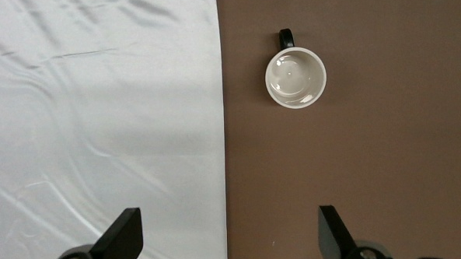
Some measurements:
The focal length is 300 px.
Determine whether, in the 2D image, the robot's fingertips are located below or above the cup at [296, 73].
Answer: below
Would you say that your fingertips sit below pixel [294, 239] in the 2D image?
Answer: no
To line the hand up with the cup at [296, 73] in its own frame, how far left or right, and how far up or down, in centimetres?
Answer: 9.8 cm right, then 6.6 cm up
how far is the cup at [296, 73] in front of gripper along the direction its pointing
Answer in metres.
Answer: about 0.391 m
